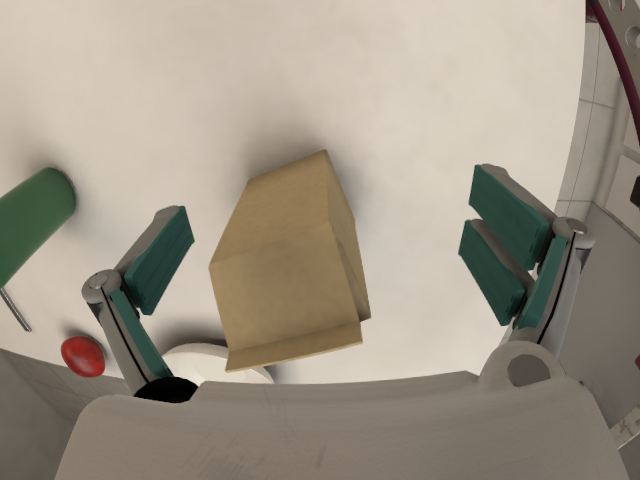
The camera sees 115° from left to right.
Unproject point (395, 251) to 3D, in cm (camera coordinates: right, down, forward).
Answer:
(8.1, 1.2, 33.6)

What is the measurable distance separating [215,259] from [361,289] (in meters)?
0.09

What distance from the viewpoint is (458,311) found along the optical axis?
0.39 meters

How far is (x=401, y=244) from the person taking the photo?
33.1cm

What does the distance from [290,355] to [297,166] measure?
6.45 inches

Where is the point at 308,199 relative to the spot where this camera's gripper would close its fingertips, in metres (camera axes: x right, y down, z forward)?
(-0.011, -0.016, 0.069)

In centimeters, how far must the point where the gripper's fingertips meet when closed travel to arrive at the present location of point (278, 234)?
5.5

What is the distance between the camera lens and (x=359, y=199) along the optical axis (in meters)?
0.30

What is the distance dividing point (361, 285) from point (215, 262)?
9.3 cm

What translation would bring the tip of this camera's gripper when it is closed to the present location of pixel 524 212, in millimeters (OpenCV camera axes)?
(60, 1, -45)

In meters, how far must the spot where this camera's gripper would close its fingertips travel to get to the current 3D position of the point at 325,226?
0.04

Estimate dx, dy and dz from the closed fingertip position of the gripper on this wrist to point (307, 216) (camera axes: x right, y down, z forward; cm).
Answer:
(-1.1, -0.3, 5.1)

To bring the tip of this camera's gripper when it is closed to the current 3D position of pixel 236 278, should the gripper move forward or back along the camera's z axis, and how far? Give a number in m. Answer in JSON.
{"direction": "forward", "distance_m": 0.045}

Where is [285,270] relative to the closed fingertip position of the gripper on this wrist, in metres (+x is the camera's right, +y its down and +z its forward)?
(-0.022, 0.026, 0.038)

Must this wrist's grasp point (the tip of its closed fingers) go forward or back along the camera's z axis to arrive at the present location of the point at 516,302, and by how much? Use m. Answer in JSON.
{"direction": "back", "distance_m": 0.037}

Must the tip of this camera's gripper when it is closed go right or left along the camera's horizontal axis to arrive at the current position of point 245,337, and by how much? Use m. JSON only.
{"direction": "left", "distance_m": 0.045}

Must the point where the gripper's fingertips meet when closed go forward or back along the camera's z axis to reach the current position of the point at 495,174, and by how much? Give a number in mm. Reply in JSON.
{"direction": "back", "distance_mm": 25}

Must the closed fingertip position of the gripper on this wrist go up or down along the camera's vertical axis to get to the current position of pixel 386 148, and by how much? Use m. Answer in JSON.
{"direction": "up", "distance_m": 0.072}

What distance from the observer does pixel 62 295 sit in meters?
0.38

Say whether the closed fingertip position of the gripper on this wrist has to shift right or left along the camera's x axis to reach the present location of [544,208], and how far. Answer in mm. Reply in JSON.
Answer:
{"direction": "right", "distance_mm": 68}
